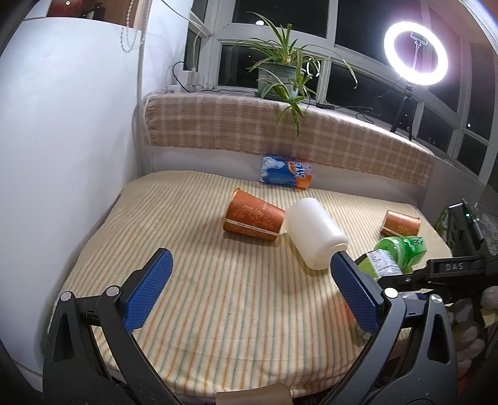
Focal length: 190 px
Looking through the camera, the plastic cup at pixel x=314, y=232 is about 25.1 centimeters away.
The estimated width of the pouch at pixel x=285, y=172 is 6.3 centimeters.
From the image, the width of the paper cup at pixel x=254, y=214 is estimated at 5.9 centimeters.
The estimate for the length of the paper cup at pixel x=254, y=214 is 8.3 centimeters.
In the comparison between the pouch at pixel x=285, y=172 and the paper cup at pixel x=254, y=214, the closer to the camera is the paper cup.
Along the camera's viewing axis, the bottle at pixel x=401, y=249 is 22.7 centimeters out.
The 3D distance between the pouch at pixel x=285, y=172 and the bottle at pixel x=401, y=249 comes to 30.3 centimeters.
